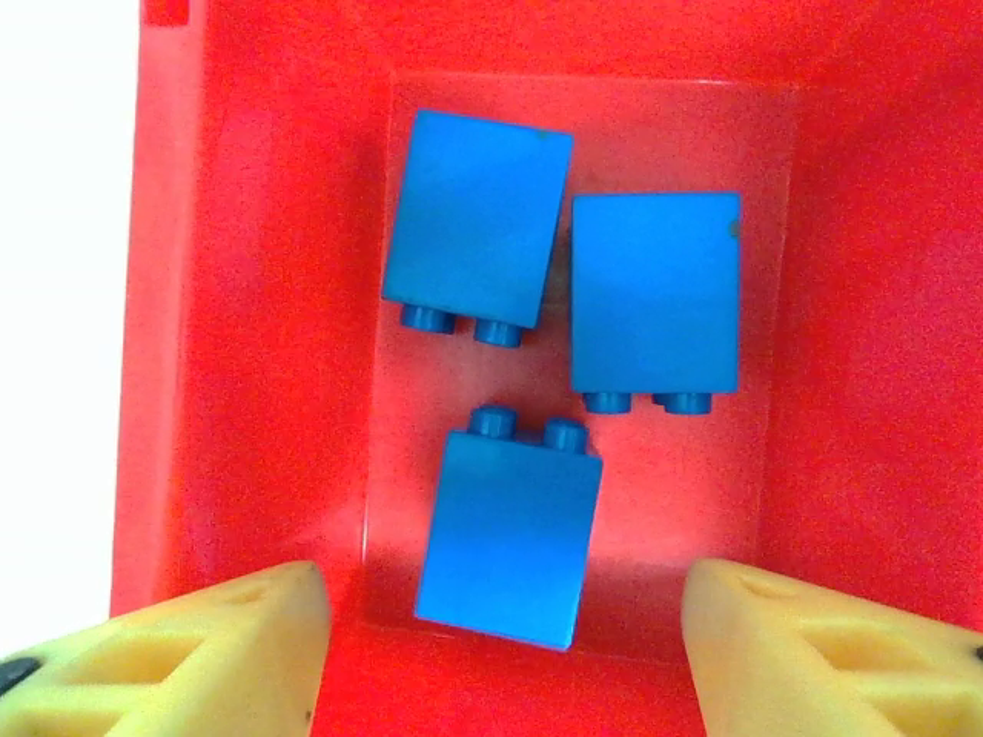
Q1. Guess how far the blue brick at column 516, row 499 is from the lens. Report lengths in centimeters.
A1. 11.4 cm

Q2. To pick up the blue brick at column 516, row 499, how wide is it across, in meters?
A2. 0.030 m

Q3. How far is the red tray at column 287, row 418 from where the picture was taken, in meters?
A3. 0.113 m

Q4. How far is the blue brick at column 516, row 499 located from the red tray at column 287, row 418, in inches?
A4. 1.8 in

